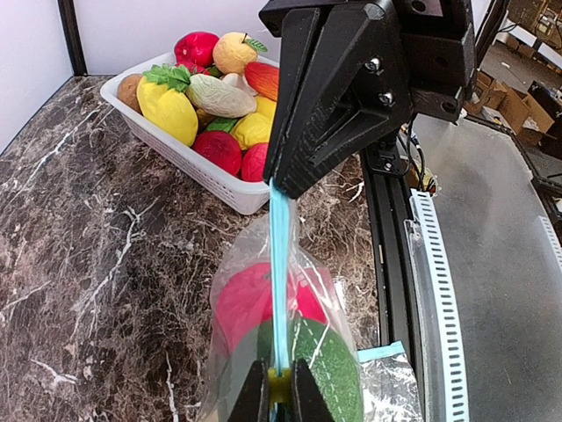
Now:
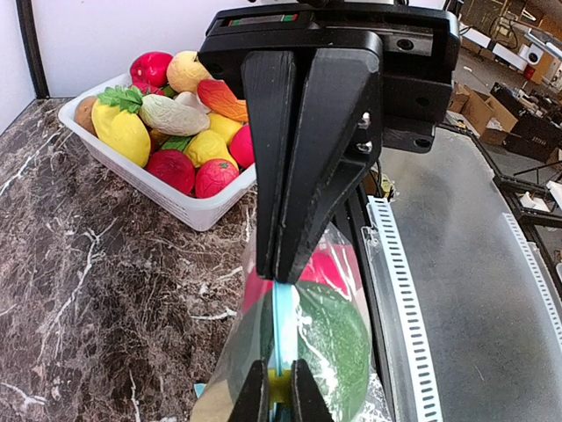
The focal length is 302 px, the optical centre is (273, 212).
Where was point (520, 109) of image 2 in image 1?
[557, 110]
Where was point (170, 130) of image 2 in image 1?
[218, 111]
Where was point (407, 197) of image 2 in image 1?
[448, 192]
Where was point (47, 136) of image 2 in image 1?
[86, 113]
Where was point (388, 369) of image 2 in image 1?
[422, 365]
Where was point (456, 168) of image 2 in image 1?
[496, 166]
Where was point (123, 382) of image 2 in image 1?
[159, 365]
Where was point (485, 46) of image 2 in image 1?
[530, 44]
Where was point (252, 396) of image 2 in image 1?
on the gripper
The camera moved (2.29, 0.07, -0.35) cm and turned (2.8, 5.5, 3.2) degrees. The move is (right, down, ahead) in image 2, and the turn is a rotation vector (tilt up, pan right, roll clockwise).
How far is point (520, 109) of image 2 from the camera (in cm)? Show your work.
Match in image 1: (557, 110)
Lens distortion: too large to triangulate
Depth by eye: about 233.2 cm
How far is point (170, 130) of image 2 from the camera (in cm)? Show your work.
Match in image 1: (218, 111)
Lens distortion: too large to triangulate
Depth by eye: about 40.8 cm
